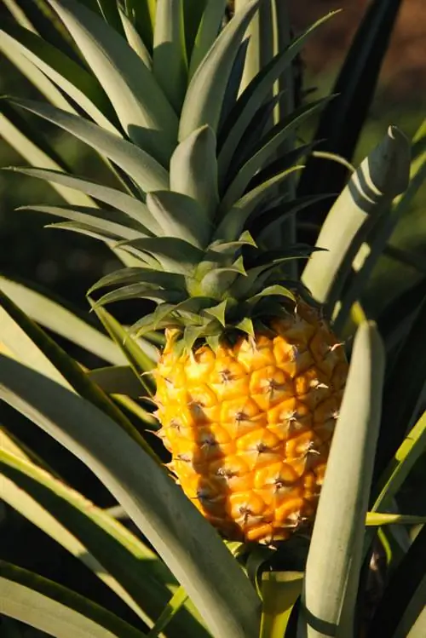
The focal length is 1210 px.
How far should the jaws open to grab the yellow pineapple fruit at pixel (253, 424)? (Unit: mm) 112 mm
